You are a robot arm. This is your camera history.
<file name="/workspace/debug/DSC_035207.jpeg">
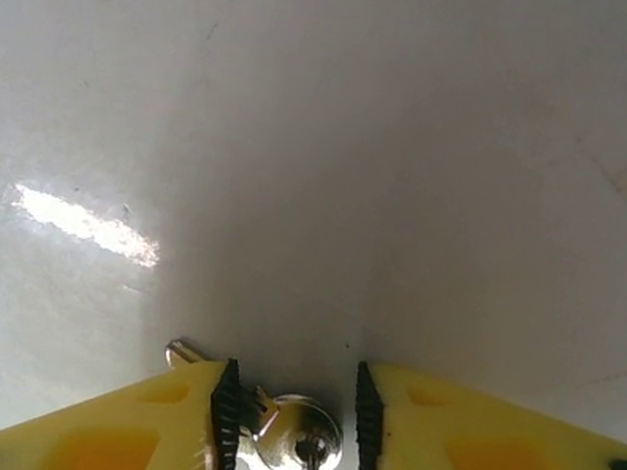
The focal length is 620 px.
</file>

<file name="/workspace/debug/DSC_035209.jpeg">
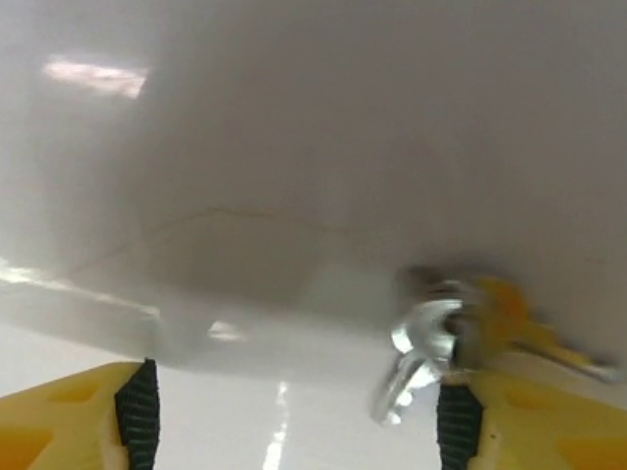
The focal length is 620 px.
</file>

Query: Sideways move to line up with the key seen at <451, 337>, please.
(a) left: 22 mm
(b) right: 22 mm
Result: (b) right: 22 mm
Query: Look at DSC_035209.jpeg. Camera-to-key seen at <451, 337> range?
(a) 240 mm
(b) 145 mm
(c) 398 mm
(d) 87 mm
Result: (d) 87 mm
